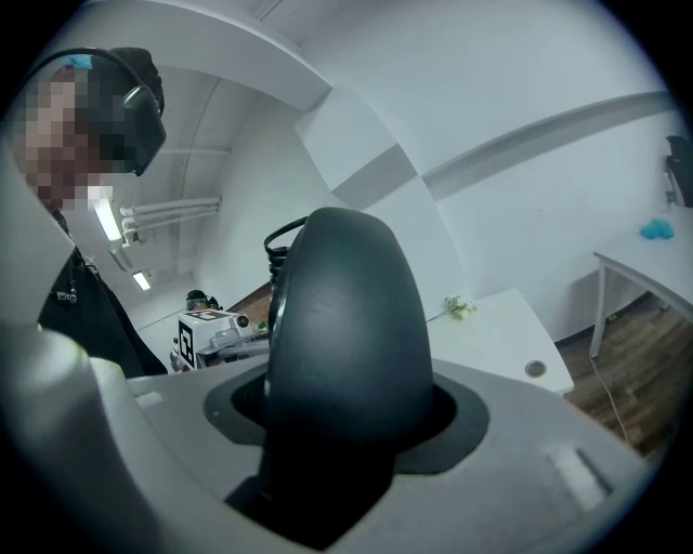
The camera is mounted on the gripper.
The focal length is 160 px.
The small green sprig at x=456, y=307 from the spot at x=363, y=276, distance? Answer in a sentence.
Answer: The real-world distance between the small green sprig at x=456, y=307 and the spot at x=363, y=276 is approximately 71.1 centimetres.
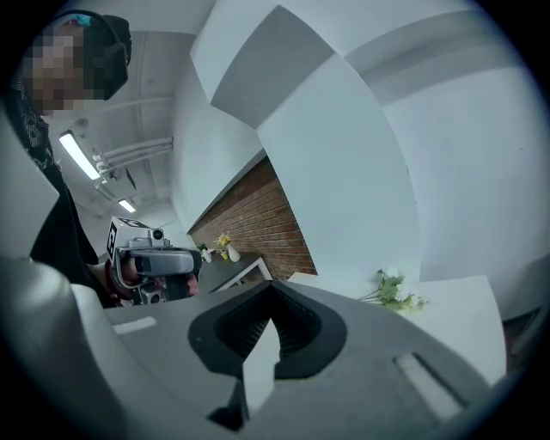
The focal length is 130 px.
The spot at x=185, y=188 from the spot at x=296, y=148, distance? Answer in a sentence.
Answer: The real-world distance between the spot at x=185, y=188 and the spot at x=296, y=148 is approximately 136.8 centimetres.
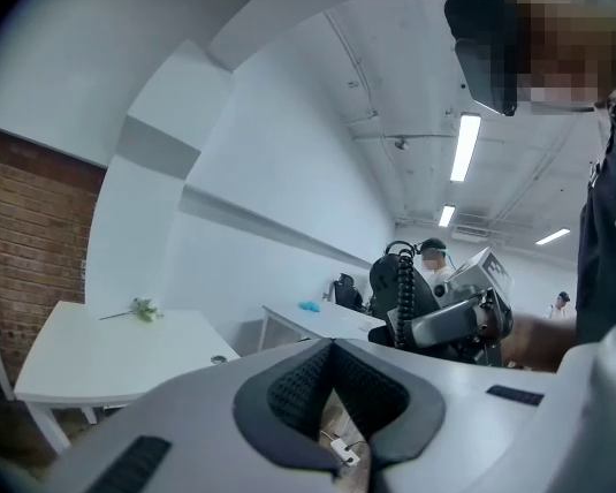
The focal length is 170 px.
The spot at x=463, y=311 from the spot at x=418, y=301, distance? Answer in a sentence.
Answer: The real-world distance between the spot at x=463, y=311 and the spot at x=418, y=301 is approximately 5.9 centimetres.
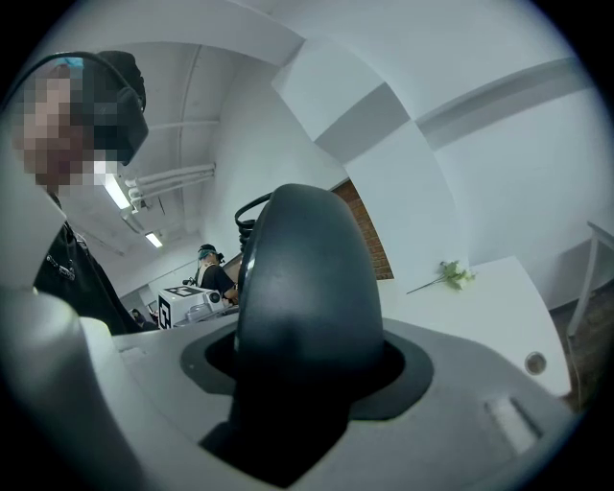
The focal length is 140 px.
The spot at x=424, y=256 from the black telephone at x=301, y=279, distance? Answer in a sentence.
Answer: The real-world distance between the spot at x=424, y=256 and the black telephone at x=301, y=279 is approximately 58.3 centimetres.
